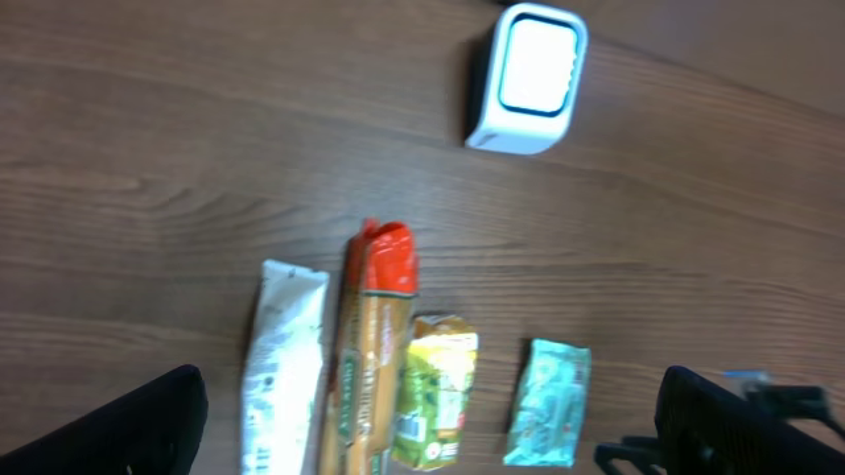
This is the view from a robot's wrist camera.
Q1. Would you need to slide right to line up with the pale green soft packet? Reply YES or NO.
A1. YES

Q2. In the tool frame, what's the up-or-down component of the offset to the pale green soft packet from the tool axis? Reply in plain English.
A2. Shift 0.279 m down to line up.

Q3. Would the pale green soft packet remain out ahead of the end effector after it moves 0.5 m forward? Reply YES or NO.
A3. NO

